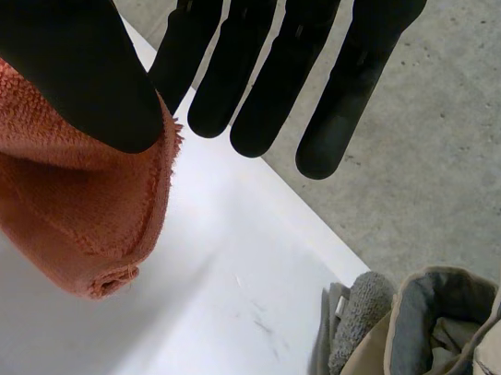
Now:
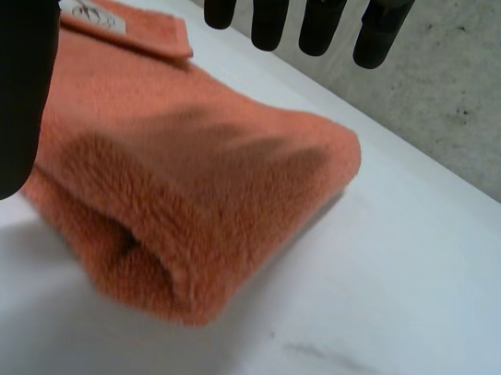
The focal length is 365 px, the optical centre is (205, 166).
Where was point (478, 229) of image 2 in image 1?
[221, 169]
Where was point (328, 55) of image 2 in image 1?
[156, 15]
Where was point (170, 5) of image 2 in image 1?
out of view
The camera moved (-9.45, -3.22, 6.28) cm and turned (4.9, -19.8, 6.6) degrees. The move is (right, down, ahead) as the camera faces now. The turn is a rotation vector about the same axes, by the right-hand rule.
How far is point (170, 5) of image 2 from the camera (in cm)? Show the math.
In image 1: out of view, so can't triangulate
Estimated depth ≈ 63.4 cm
